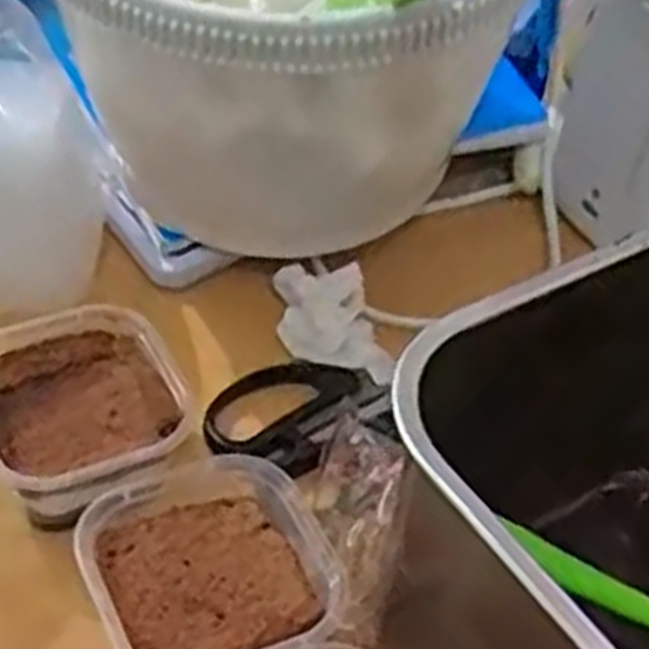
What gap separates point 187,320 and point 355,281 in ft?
0.263

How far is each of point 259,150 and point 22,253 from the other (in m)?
0.130

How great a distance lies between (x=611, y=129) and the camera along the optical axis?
52.3 centimetres

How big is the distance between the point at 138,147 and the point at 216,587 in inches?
7.29

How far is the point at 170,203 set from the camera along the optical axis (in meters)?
0.477

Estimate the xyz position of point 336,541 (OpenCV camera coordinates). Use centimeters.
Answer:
(0.4, 8.0, 40.6)

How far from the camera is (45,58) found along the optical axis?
452mm

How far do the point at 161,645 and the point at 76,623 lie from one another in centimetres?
5.8

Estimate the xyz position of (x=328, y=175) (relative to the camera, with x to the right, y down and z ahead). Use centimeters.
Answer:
(0.1, -5.7, 43.7)

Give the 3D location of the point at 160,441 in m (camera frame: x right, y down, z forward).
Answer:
(-0.059, 0.042, 0.394)

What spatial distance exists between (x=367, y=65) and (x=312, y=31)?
0.081ft

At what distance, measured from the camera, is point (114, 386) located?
0.410 meters

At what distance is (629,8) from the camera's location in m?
0.493

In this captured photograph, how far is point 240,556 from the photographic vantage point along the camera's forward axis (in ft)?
1.212

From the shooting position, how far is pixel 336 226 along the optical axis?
1.583 ft

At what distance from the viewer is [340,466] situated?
425 millimetres

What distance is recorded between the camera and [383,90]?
39.5cm
